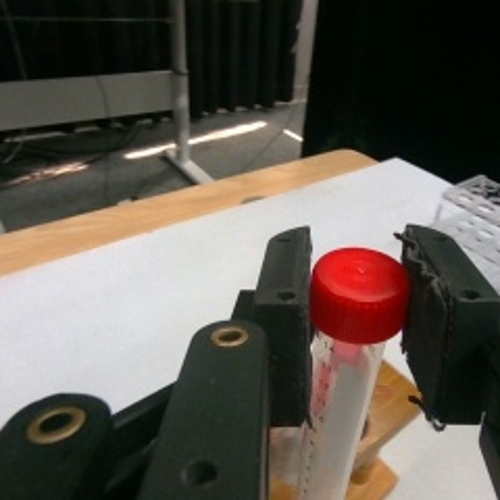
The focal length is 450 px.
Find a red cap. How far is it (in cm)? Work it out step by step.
Location: (357, 298)
Edge pixels: (360, 248), (360, 342)
Apparent span = 342 - 248 = 94 px
True span ~ 1.9 cm
Distance from the camera = focal length * true span / apparent span = 450 * 1.9 / 94 = 9.1 cm
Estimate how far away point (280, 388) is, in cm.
7.6
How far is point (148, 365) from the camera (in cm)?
32.2
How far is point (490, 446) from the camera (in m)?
0.07
